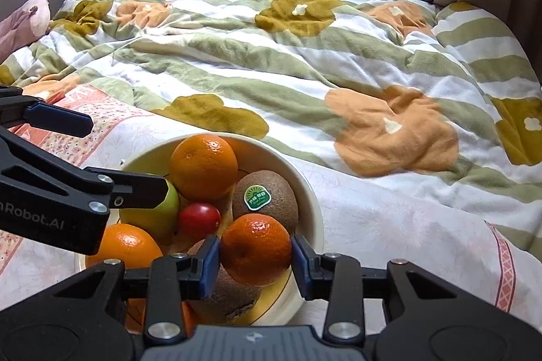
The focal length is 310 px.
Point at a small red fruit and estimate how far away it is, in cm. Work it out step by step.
Position in the image: (199, 219)
Endpoints: (180, 229), (217, 210)
Apparent size = sqrt((217 - 180)**2 + (229 - 210)**2) = 42 px
Real size ~ 3.3 cm
Distance = focal length * real size / apparent size = 310 * 3.3 / 42 = 24.4 cm
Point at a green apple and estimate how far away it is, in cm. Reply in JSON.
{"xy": [158, 221], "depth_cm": 22.5}
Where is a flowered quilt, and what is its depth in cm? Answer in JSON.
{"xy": [420, 99], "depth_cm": 56.9}
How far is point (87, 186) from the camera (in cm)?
11.0
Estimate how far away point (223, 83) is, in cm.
68.7
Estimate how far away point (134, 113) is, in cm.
40.5
